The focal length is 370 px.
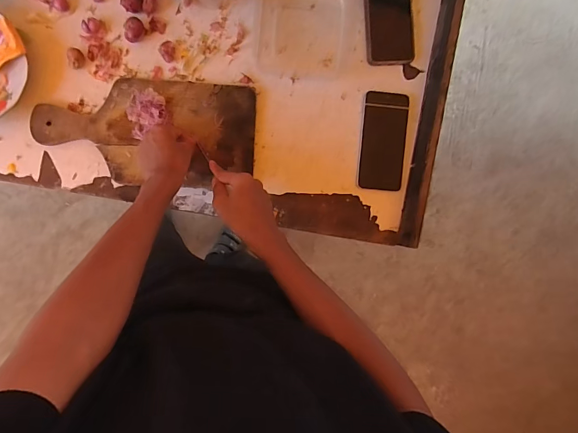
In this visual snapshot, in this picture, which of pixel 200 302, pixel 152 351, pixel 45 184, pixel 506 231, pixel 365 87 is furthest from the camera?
pixel 506 231

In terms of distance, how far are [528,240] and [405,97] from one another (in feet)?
3.917

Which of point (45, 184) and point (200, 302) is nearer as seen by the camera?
point (200, 302)

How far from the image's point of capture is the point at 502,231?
1.527 m

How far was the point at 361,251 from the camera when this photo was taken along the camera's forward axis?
4.796 feet

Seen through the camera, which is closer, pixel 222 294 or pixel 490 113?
pixel 222 294

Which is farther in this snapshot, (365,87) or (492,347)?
(492,347)

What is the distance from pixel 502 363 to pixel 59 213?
6.087ft

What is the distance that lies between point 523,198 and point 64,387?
1.769 m

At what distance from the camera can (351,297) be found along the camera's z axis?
4.834 ft

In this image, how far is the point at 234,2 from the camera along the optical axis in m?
0.601

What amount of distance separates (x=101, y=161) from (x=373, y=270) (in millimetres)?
1149

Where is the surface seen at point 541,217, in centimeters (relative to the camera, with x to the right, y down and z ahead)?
(102.8, 0.6, 165.3)

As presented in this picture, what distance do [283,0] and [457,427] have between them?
6.247ft

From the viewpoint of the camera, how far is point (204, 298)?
1.241 ft

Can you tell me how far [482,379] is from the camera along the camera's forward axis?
1.668 metres

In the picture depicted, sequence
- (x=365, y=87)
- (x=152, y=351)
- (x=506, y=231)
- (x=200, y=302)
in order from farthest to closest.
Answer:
1. (x=506, y=231)
2. (x=365, y=87)
3. (x=200, y=302)
4. (x=152, y=351)

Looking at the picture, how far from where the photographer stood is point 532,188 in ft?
5.390

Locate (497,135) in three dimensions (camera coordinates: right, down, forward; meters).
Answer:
(0.806, -0.318, 1.554)

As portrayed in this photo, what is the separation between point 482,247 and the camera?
5.035 feet

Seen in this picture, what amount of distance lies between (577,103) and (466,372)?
3.832ft

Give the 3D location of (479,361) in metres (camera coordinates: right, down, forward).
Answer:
(0.778, 0.606, 1.628)

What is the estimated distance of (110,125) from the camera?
0.555 meters
